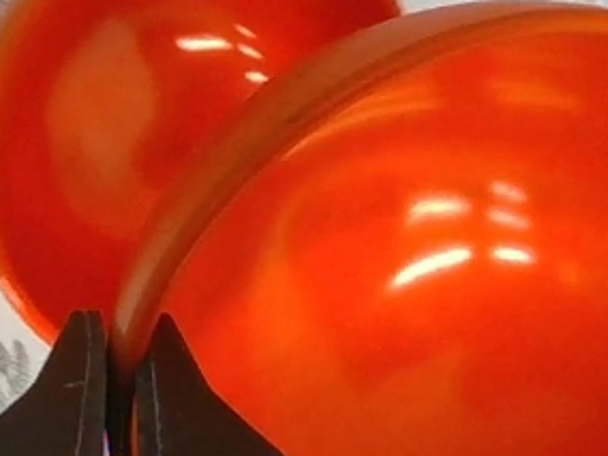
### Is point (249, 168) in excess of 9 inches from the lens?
no

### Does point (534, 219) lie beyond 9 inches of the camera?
no

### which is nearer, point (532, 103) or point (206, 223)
point (206, 223)

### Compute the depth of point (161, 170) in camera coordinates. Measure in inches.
9.0 inches

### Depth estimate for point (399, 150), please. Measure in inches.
6.3 inches

